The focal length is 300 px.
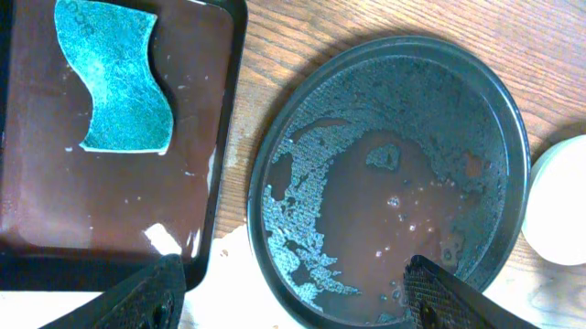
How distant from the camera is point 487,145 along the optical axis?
37.5cm

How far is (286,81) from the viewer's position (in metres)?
0.302

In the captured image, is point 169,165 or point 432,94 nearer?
point 169,165

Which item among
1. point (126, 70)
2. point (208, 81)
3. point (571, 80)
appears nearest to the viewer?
point (126, 70)

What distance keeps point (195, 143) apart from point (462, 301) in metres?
0.262

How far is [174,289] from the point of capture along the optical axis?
0.288ft

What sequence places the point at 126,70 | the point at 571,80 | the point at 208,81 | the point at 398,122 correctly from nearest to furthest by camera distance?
the point at 126,70 < the point at 208,81 < the point at 398,122 < the point at 571,80

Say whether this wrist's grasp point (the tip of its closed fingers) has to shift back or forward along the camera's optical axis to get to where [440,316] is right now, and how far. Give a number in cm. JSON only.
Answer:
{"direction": "back", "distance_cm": 1.9}

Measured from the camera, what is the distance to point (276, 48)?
11.59 inches

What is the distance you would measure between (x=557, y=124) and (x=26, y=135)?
611mm

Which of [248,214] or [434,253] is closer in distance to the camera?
[248,214]

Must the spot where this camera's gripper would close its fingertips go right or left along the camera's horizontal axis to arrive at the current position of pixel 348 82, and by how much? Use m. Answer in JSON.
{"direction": "right", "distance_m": 0.057}

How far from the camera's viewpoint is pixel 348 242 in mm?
345

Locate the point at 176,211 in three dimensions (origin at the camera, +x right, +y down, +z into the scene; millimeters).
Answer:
(-117, 45, 291)

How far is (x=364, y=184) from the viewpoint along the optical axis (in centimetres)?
34.0

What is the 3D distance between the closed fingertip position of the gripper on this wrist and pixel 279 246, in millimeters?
233

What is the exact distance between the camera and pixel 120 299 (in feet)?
0.208

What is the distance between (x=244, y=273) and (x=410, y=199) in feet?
0.697

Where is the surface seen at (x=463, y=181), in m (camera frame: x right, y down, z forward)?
(0.213, 0.020, 0.375)

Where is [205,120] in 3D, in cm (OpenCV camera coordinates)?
(-8.6, -4.3, 28.5)

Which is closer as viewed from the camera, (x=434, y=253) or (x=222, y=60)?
(x=222, y=60)

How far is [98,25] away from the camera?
225mm

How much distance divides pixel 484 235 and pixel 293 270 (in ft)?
0.878

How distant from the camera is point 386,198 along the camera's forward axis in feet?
1.148

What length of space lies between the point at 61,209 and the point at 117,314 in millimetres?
267

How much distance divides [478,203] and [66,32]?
1.537ft

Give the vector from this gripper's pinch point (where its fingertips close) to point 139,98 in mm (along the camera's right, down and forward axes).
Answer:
(-127, -89, 148)
